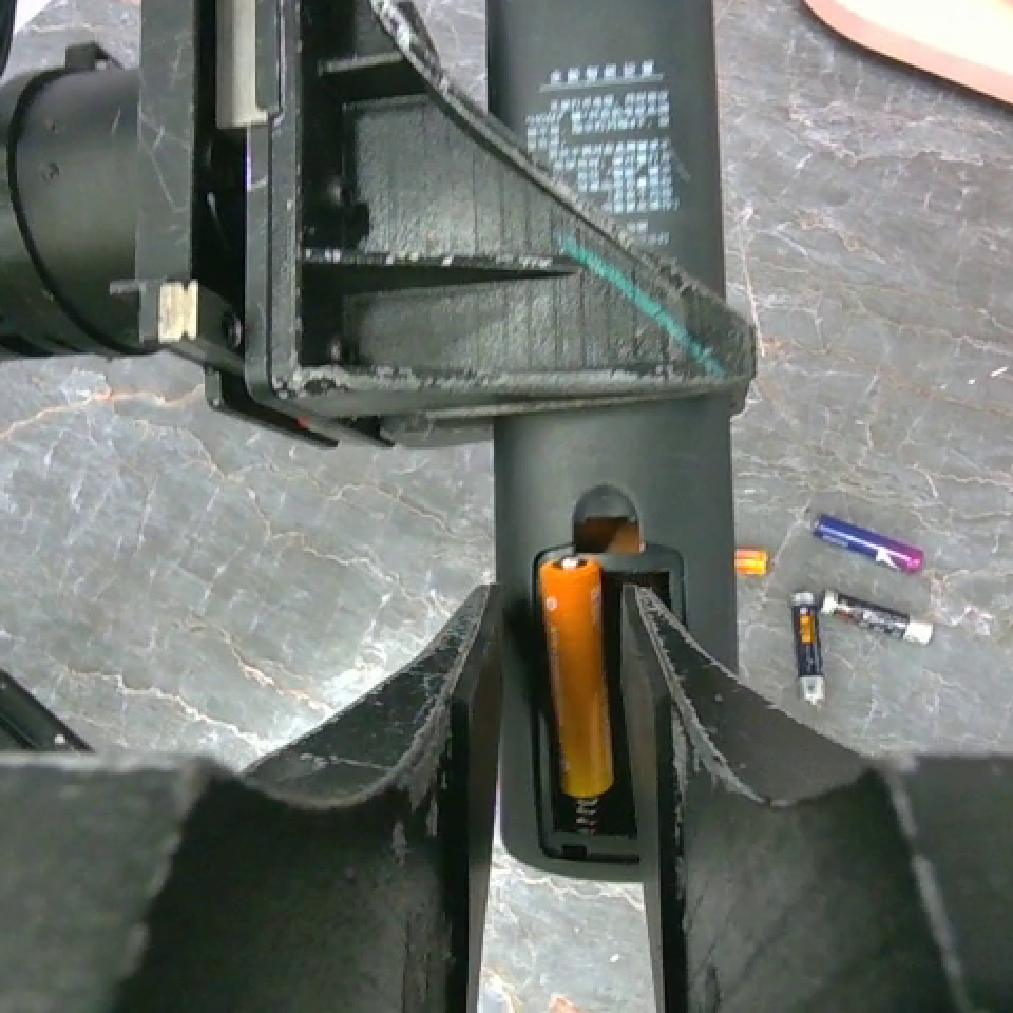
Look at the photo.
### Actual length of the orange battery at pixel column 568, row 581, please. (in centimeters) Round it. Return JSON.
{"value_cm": 4}

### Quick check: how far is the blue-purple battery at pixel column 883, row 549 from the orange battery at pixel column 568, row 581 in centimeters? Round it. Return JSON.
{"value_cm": 23}

